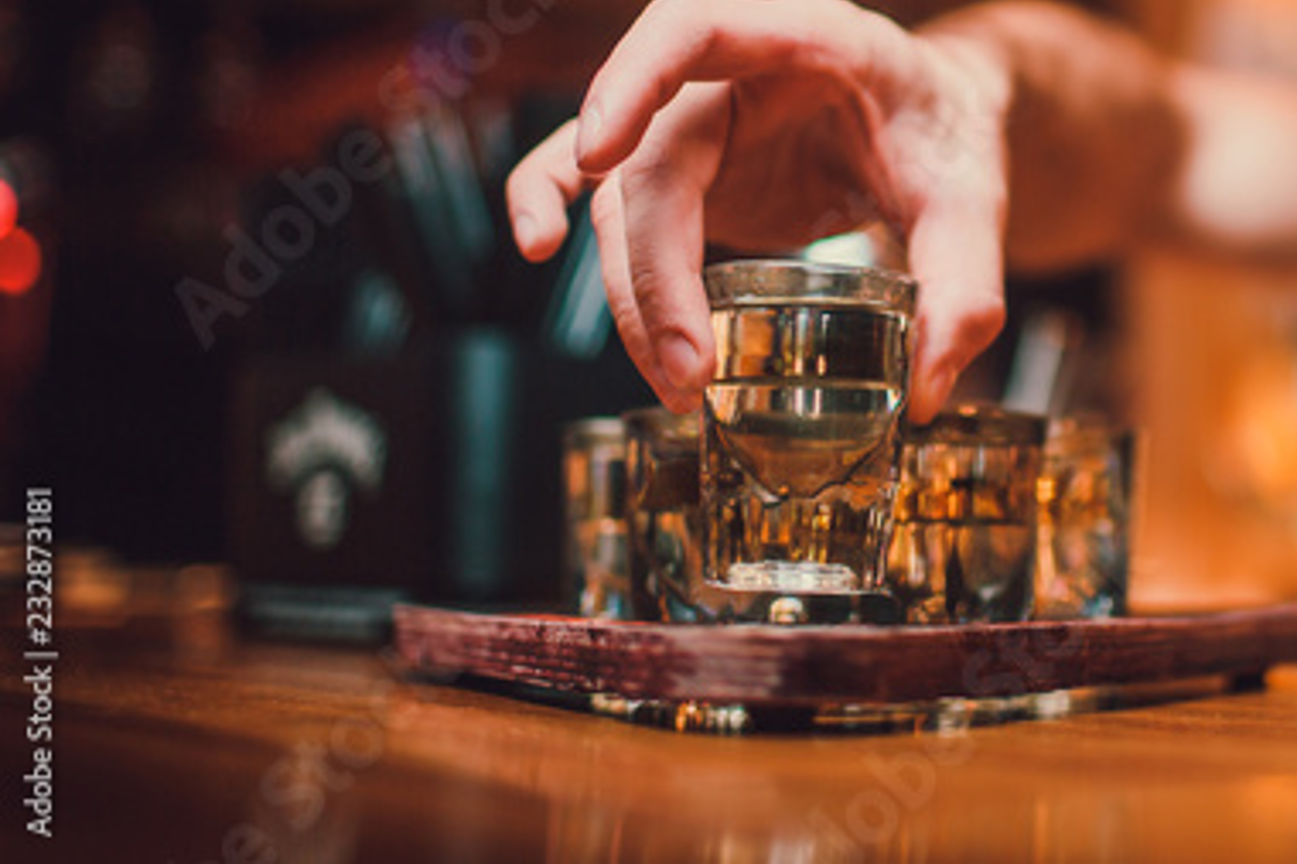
The segment joining pixel (612,671) and the wooden serving board at (851,653) has a length of 0.048 meters.
The real-world distance between the shot glass at (803,428) and pixel (936,606) is approximately 0.055 meters.
Pixel (892,353) and pixel (827,319) are 0.017 meters apart.
The shot glass at (803,428) sits 0.469 meters from the camera.
From the lens, the wooden serving board is about 0.440 meters away.
Along the camera's viewing axis, pixel (892,353) is 0.477 meters out.
The camera sees pixel (827,319) at a depth of 0.469 meters.
